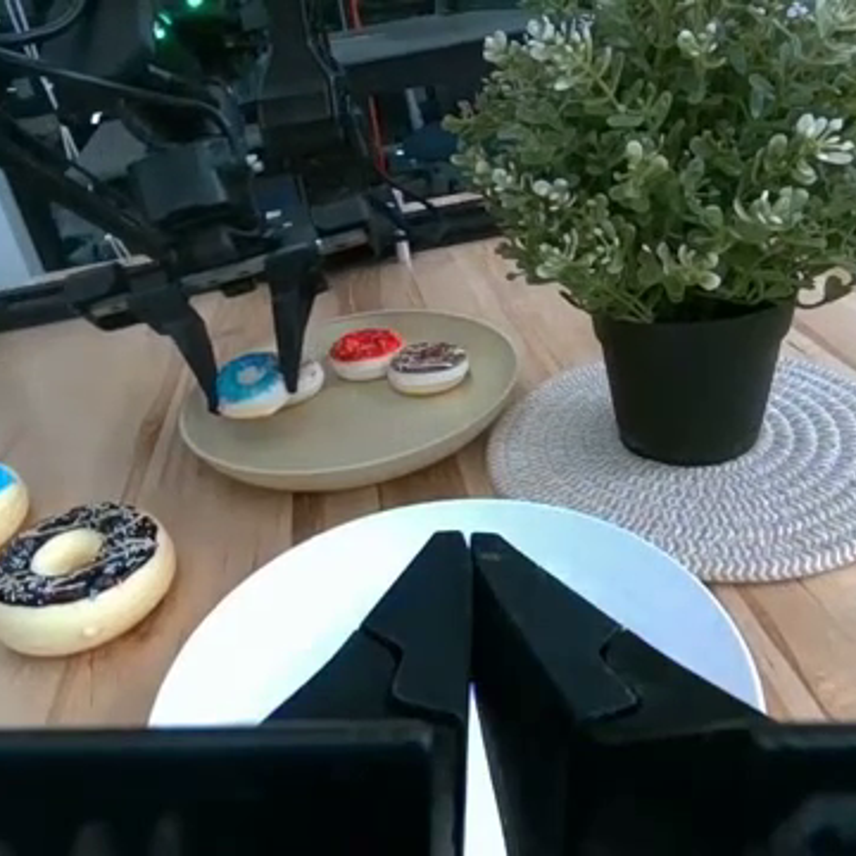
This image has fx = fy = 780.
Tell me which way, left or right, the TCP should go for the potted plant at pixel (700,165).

right

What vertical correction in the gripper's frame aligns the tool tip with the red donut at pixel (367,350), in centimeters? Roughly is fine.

down 7 centimeters

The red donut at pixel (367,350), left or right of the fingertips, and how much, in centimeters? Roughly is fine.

left 3 centimeters

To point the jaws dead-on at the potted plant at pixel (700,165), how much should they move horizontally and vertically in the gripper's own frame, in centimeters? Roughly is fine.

right 9 centimeters, up 5 centimeters

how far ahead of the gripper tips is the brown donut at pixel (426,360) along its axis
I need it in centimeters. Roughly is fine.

37 centimeters

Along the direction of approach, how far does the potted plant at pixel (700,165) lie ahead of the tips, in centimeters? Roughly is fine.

18 centimeters

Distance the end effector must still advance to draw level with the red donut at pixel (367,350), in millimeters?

392 millimeters

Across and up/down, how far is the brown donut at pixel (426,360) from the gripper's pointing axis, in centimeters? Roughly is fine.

right 1 centimeter, down 7 centimeters

